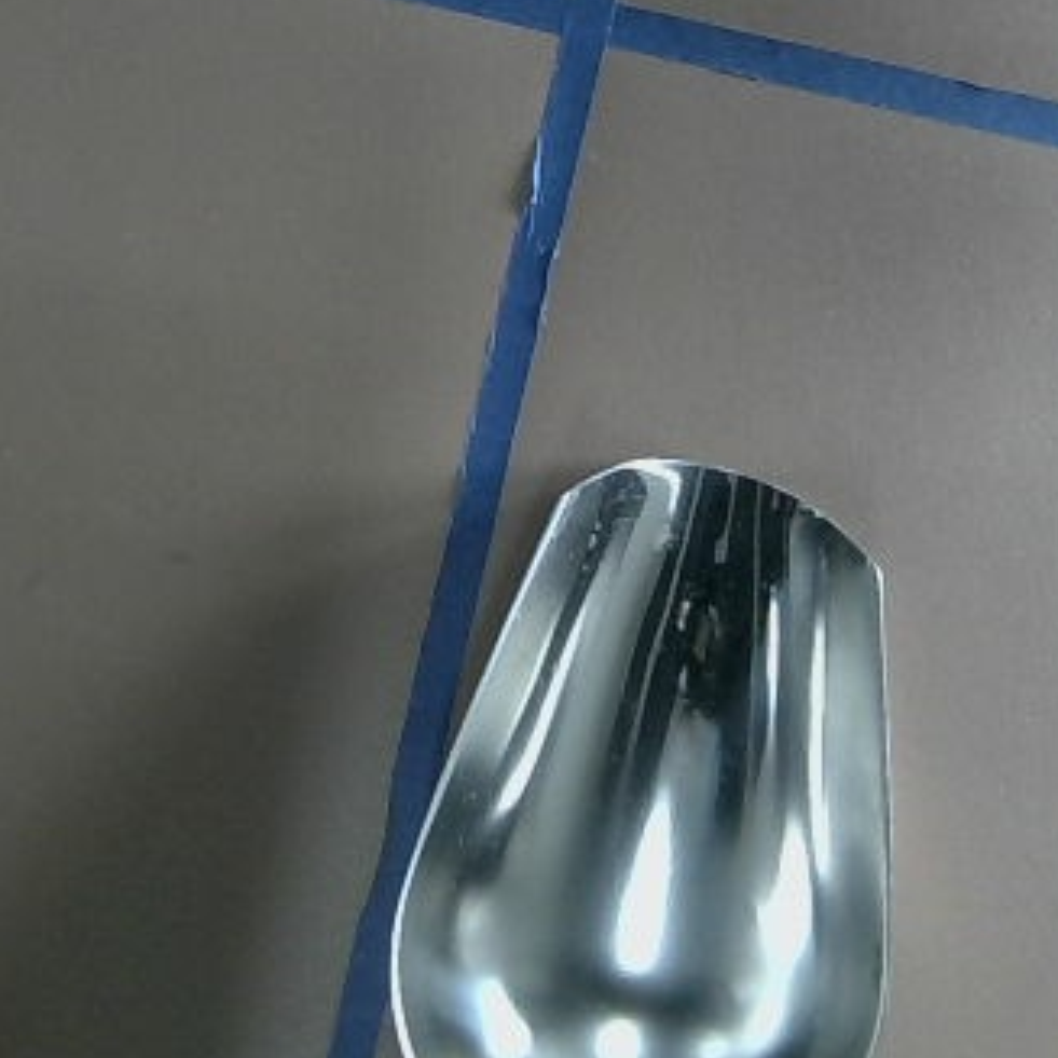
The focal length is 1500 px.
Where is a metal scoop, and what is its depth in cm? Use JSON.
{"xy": [664, 849], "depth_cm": 31.1}
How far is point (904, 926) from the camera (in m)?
0.336
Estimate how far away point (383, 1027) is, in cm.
33.4
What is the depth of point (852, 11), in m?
0.341
